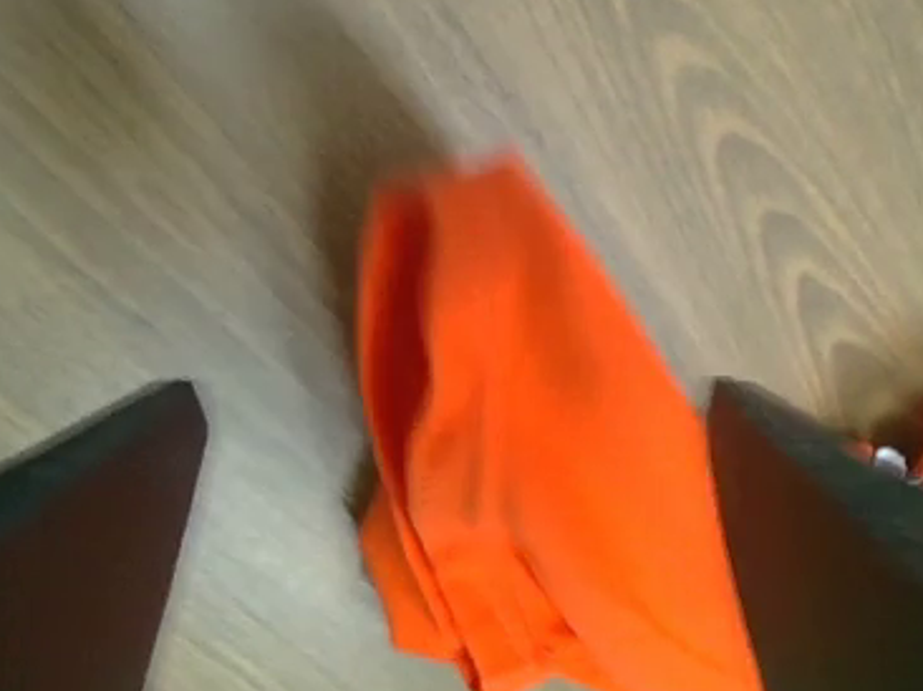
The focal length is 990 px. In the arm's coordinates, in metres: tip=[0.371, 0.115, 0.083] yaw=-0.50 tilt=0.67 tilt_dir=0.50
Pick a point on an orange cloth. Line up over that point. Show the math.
Orange cloth: at (543, 540)
Where the gripper would land: (366, 298)
Gap right in the image ≈ 0.032 m
Gap up in the image ≈ -0.055 m
Image right, in the arm's axes = (cos(yaw), sin(yaw)) = (cos(-0.50), sin(-0.50)) = (0.878, -0.479)
Image up, in the arm's axes = (-sin(yaw), cos(yaw)) = (0.479, 0.878)
Move = gap right × image right + gap up × image up = 0.032 × (0.878, -0.479) + (-0.055) × (0.479, 0.878) = (0.002, -0.064) m
New position = tip + move = (0.371, 0.115) + (0.002, -0.064) = (0.373, 0.051) m
Distance to move = √(0.002² + (-0.064)²) = 0.064 m
Lined up already (within 0.02 m)? 0.064 ≥ 0.02, so no
